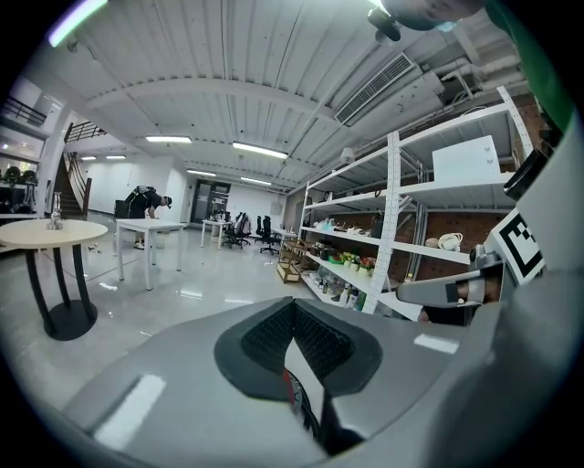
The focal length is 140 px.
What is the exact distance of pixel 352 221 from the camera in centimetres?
217.3

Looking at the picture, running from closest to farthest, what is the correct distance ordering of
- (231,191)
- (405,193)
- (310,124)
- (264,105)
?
(405,193)
(264,105)
(310,124)
(231,191)

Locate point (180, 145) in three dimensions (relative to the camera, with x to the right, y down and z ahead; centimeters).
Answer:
(-320.4, -250.1, 295.6)

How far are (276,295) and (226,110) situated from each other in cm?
320.0

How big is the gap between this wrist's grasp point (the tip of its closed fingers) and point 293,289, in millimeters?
2163

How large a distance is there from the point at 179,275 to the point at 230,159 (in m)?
3.823

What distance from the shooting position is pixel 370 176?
1.645 metres

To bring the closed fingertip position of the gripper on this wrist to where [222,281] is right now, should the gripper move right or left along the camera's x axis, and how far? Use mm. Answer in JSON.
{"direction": "left", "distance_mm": 1028}

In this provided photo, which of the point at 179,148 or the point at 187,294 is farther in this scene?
the point at 179,148

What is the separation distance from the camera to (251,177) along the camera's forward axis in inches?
194.68

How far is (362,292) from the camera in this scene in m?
1.482

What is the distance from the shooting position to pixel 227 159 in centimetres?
398.2

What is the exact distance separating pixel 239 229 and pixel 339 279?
319.6 centimetres

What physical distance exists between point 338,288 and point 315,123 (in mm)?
2722

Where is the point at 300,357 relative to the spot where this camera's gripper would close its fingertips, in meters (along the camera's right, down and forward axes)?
(0.070, 0.931, 0.741)

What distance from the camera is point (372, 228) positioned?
1.114 meters

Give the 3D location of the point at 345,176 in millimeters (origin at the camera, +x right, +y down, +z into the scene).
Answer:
(791, -798, 1837)

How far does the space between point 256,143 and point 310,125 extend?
1442 millimetres

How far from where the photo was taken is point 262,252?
13.703ft

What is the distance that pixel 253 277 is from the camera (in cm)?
227.3

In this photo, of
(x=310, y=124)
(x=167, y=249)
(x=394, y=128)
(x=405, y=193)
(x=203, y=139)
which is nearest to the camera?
(x=405, y=193)

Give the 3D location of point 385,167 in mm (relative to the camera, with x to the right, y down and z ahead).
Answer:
(1067, -723, 1287)

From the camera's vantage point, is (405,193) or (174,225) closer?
(405,193)

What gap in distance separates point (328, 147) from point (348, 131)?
80.6 cm

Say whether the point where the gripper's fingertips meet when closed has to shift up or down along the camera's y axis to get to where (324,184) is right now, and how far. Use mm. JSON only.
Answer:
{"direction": "up", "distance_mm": 901}

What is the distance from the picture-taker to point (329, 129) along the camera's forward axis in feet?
6.947

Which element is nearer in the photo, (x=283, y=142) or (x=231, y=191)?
(x=283, y=142)
